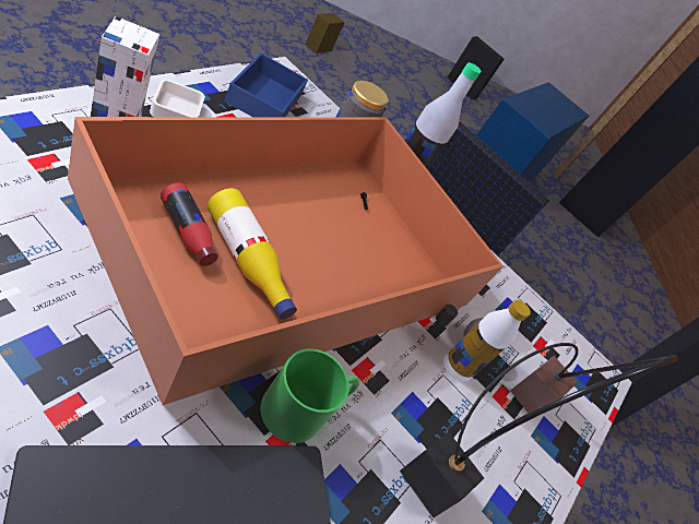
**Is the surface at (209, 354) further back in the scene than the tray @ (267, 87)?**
Nope.

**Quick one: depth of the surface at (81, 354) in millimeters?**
709mm.

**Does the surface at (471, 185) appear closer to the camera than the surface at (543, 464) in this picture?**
Nope.

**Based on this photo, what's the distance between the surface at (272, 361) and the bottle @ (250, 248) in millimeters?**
181mm.

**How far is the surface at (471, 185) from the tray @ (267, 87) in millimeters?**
1338mm.

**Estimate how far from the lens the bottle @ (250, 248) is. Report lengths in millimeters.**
863mm.

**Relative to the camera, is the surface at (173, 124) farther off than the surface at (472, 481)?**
Yep.

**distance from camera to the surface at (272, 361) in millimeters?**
788mm.

